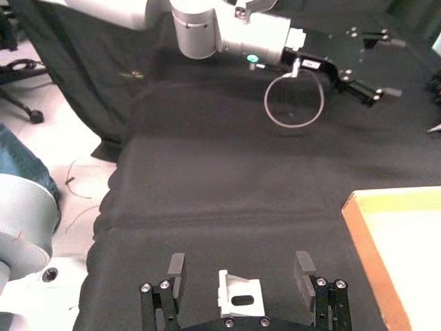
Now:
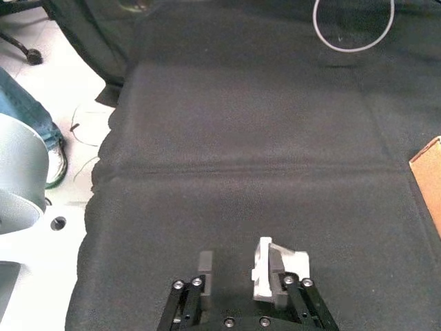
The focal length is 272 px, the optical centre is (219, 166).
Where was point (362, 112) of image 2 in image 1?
[306, 171]
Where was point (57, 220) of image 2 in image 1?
[49, 271]
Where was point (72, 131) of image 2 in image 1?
[67, 184]
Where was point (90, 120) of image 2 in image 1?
[84, 173]
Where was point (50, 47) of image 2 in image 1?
[52, 109]
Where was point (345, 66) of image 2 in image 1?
[295, 135]
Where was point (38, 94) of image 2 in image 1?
[38, 151]
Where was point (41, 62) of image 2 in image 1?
[43, 121]
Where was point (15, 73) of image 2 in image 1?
[17, 131]
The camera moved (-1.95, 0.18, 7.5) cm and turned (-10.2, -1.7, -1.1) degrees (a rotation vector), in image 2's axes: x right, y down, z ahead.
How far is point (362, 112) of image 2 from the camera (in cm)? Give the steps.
In image 1: (306, 171)
Lens distortion: small
Corrected for the turn = (306, 171) rotated by (10.2, 1.7, 1.1) degrees = (316, 124)
Shift in x = 316 - 362 = -46 px
Pixels from centre = 316 - 219 = 97 px
Depth = (focal length * move right - pixels from centre * move ahead) / shift = (272 * (-1.95) - 97 * 7.5) / (-46) = (-530.4 - 727.5) / (-46) = -1257.9 / (-46) = 27.3 cm
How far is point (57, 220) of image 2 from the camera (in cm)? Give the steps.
In image 1: (49, 271)
Lens distortion: small
Corrected for the turn = (49, 271) rotated by (10.2, 1.7, 1.1) degrees = (66, 214)
Shift in x = 66 - 57 = 9 px, too small to triangulate
Depth ~ 69.2 cm
